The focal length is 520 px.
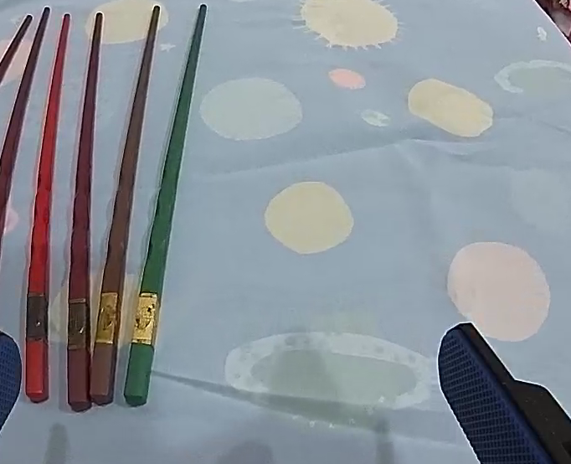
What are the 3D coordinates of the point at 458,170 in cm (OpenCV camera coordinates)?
(8.3, -2.8, 23.7)

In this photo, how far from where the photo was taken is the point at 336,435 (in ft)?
0.53

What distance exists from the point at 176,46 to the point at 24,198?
127 mm

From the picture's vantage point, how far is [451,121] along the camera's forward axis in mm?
256

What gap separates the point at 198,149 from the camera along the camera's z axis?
23.1 centimetres

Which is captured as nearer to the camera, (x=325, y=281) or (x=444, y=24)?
(x=325, y=281)

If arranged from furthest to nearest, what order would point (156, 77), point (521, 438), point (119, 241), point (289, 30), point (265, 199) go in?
1. point (289, 30)
2. point (156, 77)
3. point (265, 199)
4. point (119, 241)
5. point (521, 438)

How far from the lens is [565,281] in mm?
205

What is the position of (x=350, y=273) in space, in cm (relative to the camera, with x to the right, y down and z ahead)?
(2.5, 1.6, 19.9)

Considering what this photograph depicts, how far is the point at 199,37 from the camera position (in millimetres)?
280

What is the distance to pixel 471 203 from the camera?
0.740 ft

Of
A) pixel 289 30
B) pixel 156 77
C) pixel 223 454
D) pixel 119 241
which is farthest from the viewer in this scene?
pixel 289 30

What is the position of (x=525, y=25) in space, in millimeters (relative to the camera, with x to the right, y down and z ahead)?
(180, -146, 332)

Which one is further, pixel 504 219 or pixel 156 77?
pixel 156 77

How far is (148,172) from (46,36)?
13.8 cm

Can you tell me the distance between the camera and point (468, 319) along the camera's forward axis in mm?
192

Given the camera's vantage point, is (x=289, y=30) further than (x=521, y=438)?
Yes

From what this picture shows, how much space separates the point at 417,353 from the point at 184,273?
0.300 ft

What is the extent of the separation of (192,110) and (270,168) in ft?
0.18

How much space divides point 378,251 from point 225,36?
6.36 inches

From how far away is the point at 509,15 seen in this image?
0.34 metres

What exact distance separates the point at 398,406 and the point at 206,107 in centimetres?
16.5

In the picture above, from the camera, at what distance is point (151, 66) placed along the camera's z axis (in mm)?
264
